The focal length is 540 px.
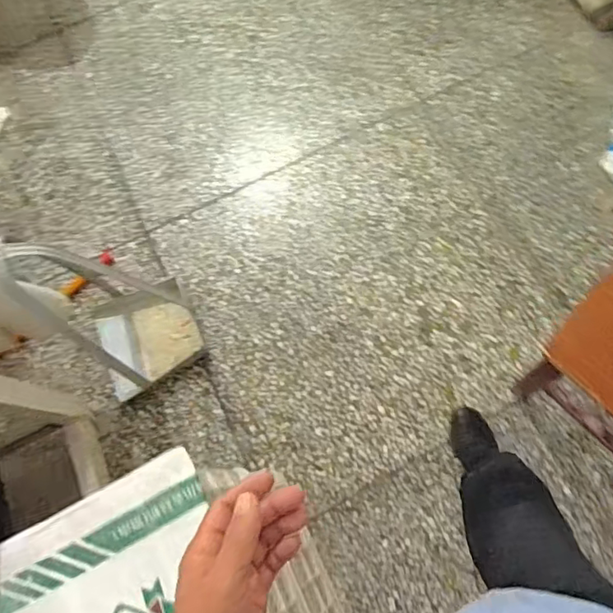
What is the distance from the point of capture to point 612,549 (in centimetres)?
115.5

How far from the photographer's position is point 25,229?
1.698 meters

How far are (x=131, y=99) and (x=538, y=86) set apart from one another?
4.278ft

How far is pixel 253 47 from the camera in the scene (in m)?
1.784

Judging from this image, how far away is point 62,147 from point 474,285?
1342 mm

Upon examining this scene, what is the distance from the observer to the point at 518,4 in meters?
1.645

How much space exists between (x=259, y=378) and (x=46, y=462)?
0.540m

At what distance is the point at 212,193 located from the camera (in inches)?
64.61

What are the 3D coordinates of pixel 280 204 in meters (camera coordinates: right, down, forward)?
(-0.064, -0.305, 1.582)

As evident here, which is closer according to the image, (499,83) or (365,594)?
(365,594)

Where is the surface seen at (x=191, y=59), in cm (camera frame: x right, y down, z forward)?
(-36.6, -82.5, 180.0)

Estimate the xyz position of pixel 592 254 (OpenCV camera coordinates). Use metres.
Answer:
(0.776, -0.142, 1.352)

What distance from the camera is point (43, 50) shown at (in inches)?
75.01

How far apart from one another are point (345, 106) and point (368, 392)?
0.883 m

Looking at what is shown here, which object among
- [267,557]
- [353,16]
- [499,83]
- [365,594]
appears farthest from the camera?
[353,16]

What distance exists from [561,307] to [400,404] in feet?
1.600

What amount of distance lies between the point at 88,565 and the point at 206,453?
0.600 m

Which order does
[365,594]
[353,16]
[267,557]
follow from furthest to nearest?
[353,16] > [365,594] > [267,557]

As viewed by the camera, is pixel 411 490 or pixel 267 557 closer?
pixel 267 557

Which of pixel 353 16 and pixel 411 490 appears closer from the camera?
pixel 411 490

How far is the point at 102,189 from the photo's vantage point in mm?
1717

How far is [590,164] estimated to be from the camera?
1428 mm

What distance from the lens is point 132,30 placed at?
1871 millimetres
